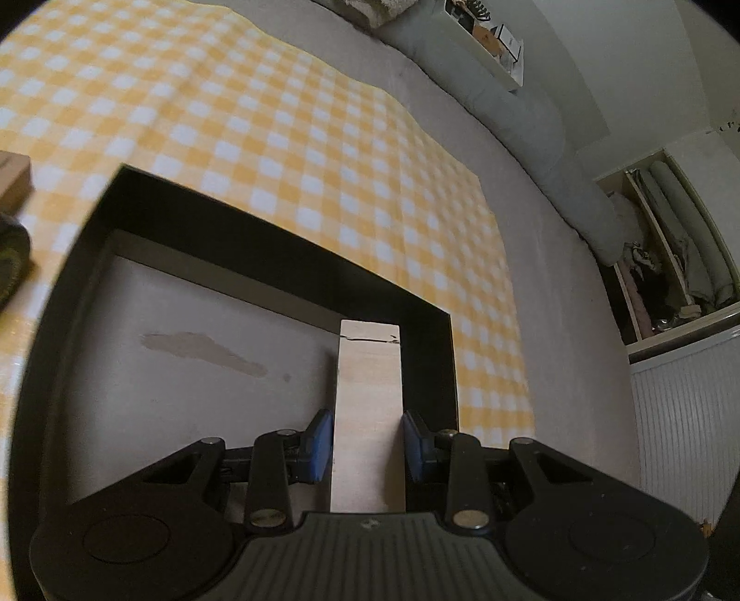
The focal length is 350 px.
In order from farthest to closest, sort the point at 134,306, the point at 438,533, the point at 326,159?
the point at 326,159, the point at 134,306, the point at 438,533

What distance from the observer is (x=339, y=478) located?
0.418ft

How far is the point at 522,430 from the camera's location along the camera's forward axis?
0.381 m

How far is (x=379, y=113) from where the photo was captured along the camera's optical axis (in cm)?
37.9

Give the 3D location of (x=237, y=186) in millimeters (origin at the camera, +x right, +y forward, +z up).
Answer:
(-96, 221, 109)

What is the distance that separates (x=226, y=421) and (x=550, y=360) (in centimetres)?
52.0

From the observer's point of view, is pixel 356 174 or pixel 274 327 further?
pixel 356 174

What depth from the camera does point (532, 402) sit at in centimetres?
42.9

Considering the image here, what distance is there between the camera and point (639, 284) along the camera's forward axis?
116.1 centimetres

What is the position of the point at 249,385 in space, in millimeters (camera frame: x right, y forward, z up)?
(-66, 182, -27)

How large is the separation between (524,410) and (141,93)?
52.4 centimetres

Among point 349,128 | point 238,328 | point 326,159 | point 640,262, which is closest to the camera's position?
point 238,328

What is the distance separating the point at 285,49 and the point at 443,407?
44.9cm

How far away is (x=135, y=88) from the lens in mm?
173

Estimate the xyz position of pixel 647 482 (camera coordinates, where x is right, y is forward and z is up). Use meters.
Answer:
(1.018, 0.869, -0.530)

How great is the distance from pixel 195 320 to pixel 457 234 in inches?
13.82

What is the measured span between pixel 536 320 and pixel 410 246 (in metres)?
0.320

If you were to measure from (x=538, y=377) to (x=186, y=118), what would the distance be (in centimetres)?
52.9

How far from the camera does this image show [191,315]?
171 mm

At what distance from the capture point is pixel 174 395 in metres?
0.153

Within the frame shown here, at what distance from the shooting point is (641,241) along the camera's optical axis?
3.901 feet

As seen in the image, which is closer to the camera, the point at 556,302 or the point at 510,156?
the point at 556,302
